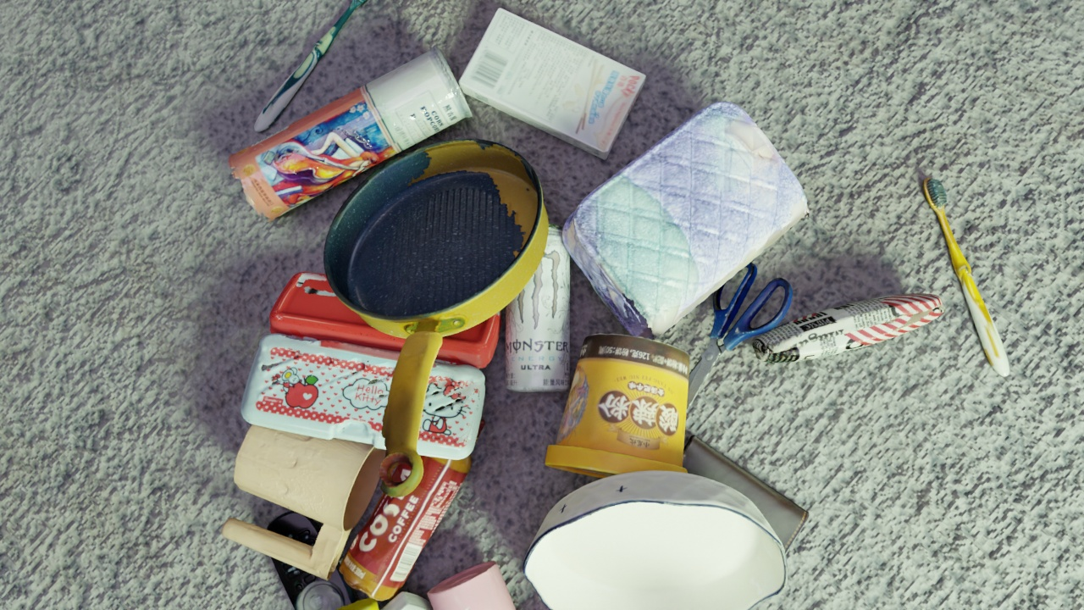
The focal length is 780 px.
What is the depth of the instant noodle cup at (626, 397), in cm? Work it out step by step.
Edge pixels: (548, 446), (684, 445)
Actual size parallel to the image plane ~ 11.6 cm
Apparent size = sqrt((684 - 548)**2 + (446 - 445)**2) = 136 px
Depth = focal length * actual size / apparent size = 780 * 11.6 / 136 = 66.5 cm
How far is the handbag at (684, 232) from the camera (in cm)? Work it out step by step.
Edge pixels: (594, 290), (773, 147)
Actual size parallel to the image plane ~ 20.0 cm
Apparent size = sqrt((773 - 594)**2 + (290 - 147)**2) = 229 px
Depth = focal length * actual size / apparent size = 780 * 20.0 / 229 = 68.1 cm
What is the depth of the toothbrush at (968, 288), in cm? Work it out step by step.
Edge pixels: (928, 176), (1004, 377)
Actual size parallel to the image plane ~ 19.3 cm
Apparent size = sqrt((1004 - 928)**2 + (377 - 176)**2) = 215 px
Depth = focal length * actual size / apparent size = 780 * 19.3 / 215 = 70.0 cm
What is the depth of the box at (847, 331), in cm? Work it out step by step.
Edge pixels: (754, 351), (941, 304)
Actual size parallel to the image plane ~ 16.9 cm
Apparent size = sqrt((941 - 754)**2 + (351 - 304)**2) = 193 px
Depth = focal length * actual size / apparent size = 780 * 16.9 / 193 = 68.3 cm
